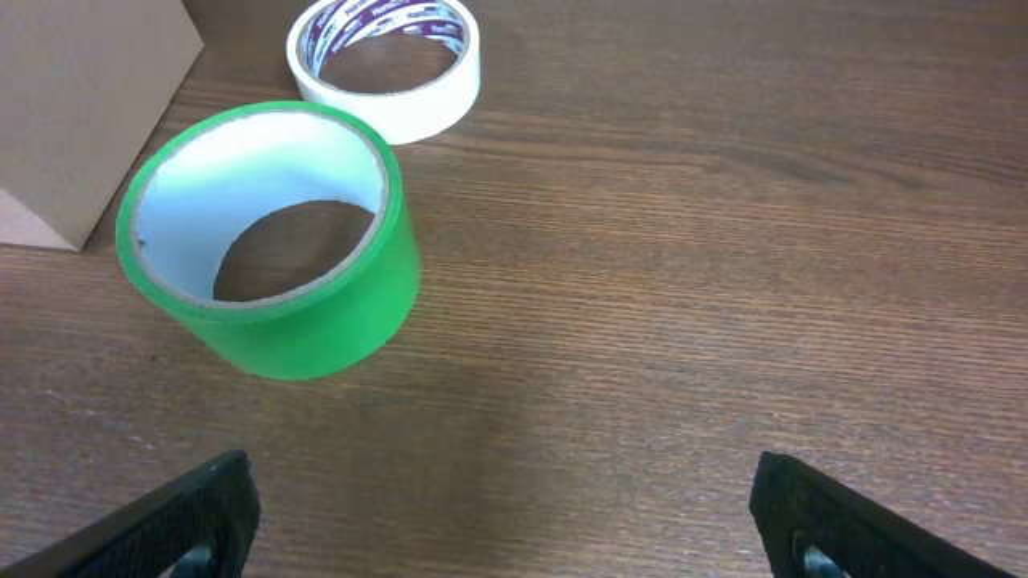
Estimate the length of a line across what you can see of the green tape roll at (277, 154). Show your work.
Actual size ≈ 10.0 cm
Opposite edges: (169, 143), (401, 324)
Size in pixels = √((401 - 169)² + (324 - 143)²) = 294 px
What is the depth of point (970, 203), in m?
0.238
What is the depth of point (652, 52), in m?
0.284
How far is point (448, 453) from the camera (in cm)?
17.8
